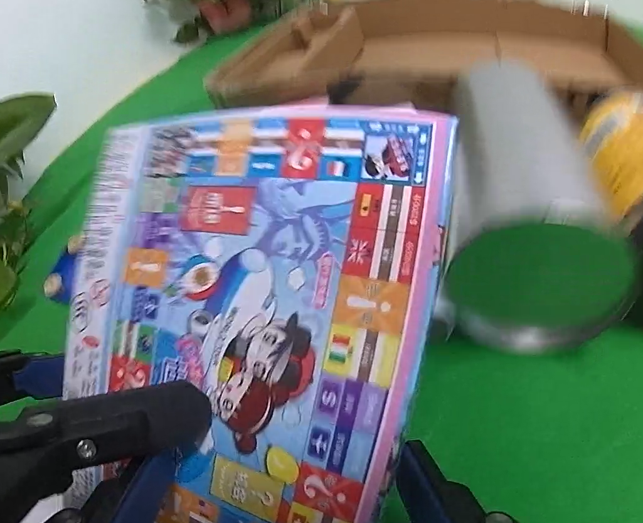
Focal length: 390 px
### Tell me how far into the scene pixel [302, 276] sits, measured from the camera. (Unit: metres)
roughly 0.097 m

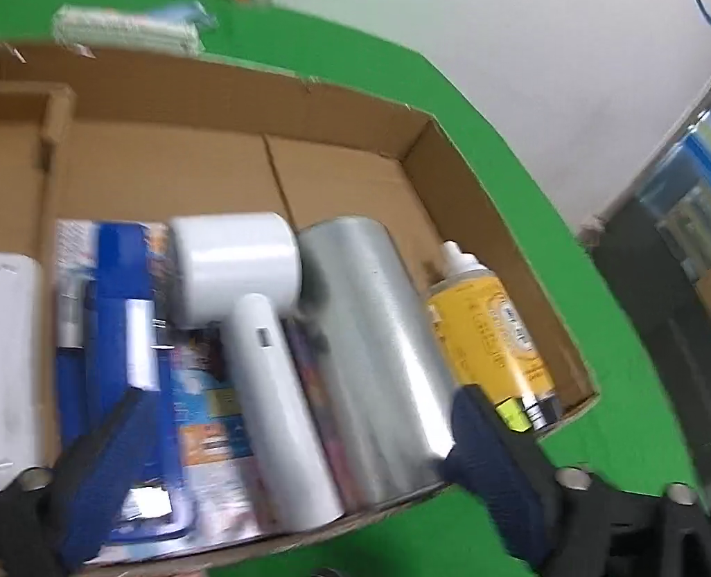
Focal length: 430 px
### Tell me how far into the scene pixel [123, 211] sits, measured from the camera. (Unit: metres)
roughly 0.275 m

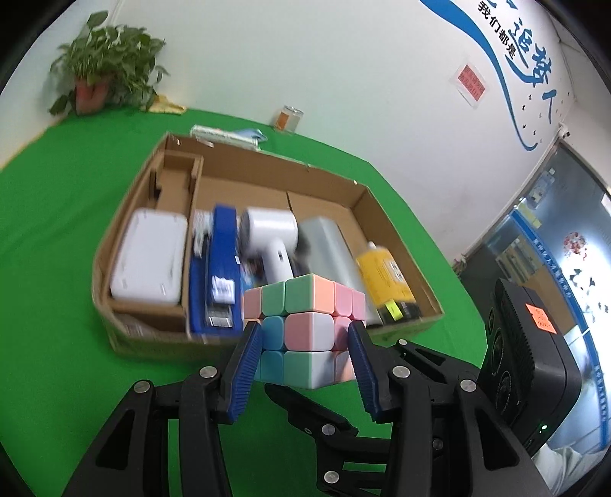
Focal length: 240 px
### Tell me how far into the scene pixel [289, 213] sits, measured from the camera. (Unit: metres)
roughly 0.299 m

